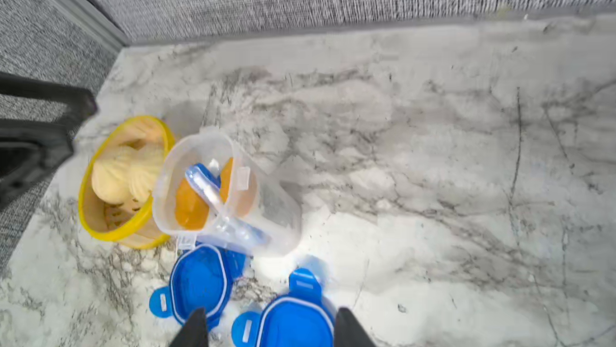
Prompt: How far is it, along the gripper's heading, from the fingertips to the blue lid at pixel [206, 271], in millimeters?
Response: 200 mm.

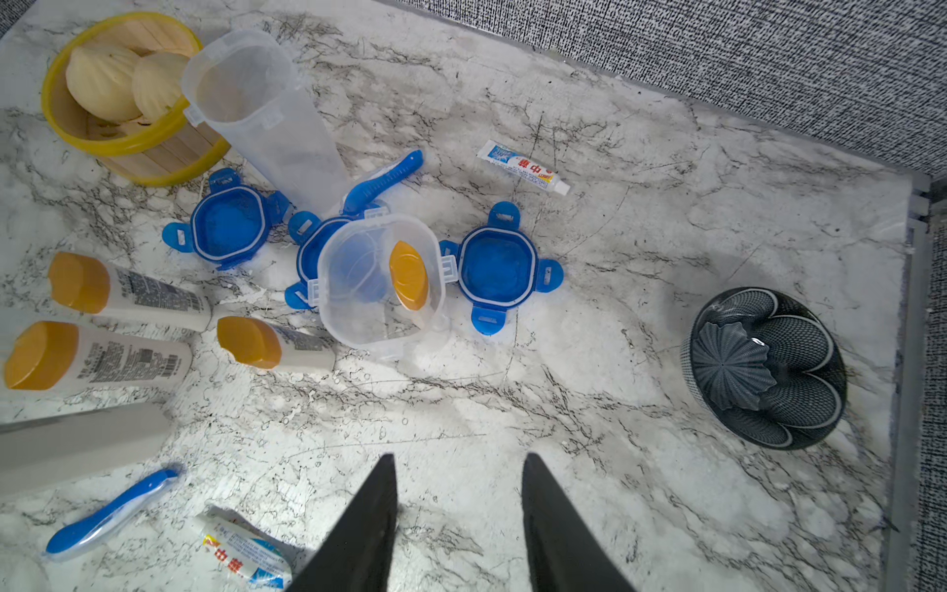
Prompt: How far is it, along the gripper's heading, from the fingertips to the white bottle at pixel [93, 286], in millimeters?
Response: 142 mm.

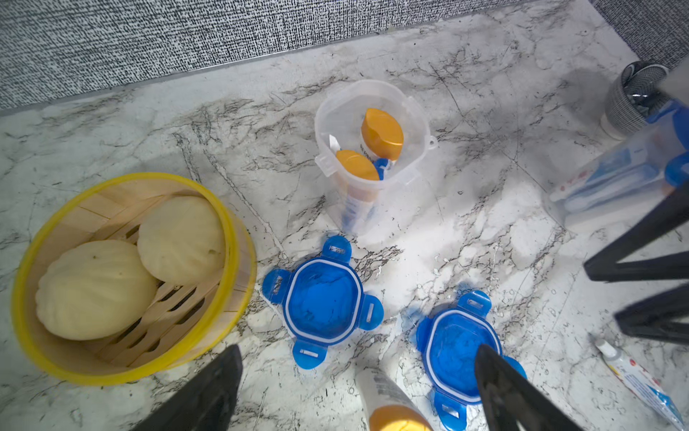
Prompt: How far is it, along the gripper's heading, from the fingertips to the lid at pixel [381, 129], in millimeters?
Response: 136 mm.

